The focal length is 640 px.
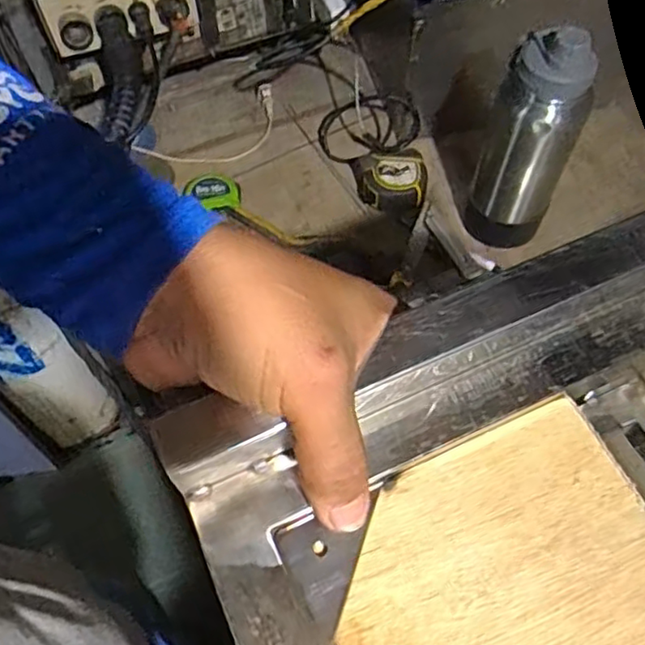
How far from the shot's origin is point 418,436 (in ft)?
0.834

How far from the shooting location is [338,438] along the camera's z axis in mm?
215

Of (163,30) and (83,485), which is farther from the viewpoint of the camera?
(83,485)

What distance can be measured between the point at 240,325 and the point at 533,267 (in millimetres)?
129

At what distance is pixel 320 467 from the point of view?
21.6 cm

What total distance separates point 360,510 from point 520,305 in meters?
0.102

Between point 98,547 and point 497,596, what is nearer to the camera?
point 497,596

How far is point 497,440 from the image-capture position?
0.260 metres

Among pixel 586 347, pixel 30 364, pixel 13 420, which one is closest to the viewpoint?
pixel 586 347

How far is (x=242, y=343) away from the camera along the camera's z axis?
0.207 meters

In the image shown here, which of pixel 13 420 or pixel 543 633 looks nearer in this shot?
pixel 543 633

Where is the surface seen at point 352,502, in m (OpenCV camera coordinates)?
(0.011, 0.066, 0.233)

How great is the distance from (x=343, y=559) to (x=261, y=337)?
3.62 inches

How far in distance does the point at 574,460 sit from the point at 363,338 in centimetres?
10.0

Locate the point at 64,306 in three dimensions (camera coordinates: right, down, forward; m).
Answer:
(-0.092, -0.006, 0.228)

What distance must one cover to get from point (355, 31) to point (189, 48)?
243 millimetres

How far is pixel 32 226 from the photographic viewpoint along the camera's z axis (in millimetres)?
208

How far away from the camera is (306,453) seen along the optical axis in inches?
8.57

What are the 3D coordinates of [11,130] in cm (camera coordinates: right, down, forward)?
(-10.0, -6.2, 20.5)

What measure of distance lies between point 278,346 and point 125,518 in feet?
4.394

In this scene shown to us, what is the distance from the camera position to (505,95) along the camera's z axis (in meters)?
0.655

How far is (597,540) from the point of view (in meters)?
0.239

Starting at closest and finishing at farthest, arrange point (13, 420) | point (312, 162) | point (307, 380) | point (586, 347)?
point (307, 380), point (586, 347), point (312, 162), point (13, 420)
